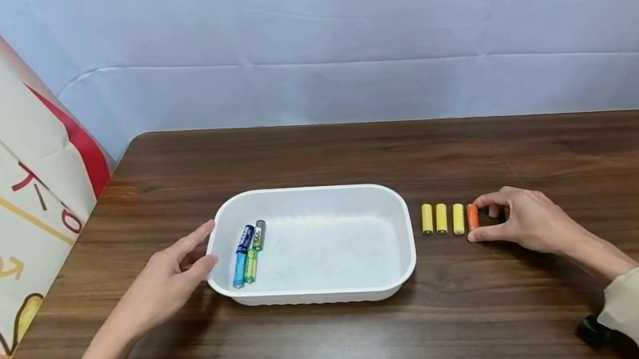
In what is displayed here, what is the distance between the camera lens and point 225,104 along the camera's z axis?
27.88 inches

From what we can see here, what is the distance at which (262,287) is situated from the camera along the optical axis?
509 millimetres

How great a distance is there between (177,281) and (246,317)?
118 millimetres

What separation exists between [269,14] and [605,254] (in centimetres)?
51.2

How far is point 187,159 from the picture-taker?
0.71 m

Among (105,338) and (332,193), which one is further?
(332,193)

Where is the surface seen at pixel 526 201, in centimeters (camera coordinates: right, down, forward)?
(24.9, 2.9, 46.2)

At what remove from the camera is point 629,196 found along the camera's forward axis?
54.2 centimetres

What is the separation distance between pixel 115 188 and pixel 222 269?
29.2 centimetres

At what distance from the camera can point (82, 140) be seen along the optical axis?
2.026 feet

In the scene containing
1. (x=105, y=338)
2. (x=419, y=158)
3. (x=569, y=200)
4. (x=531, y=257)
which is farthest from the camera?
(x=419, y=158)

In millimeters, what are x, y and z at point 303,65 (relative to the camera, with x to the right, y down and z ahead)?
(-25, -198, 618)

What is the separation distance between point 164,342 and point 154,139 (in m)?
0.43

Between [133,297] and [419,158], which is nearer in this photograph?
[133,297]

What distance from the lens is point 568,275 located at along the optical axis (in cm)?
47.5

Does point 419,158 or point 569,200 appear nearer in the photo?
point 569,200

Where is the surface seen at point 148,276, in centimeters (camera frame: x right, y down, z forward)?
(-17.6, 11.1, 41.4)

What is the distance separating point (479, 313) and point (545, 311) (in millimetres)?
76

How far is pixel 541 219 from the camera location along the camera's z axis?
1.438ft

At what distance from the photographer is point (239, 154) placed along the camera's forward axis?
0.70 m

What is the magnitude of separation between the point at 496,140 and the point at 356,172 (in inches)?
9.74

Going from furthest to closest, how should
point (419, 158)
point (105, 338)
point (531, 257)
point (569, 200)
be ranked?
point (419, 158)
point (569, 200)
point (531, 257)
point (105, 338)

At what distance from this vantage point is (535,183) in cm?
57.7
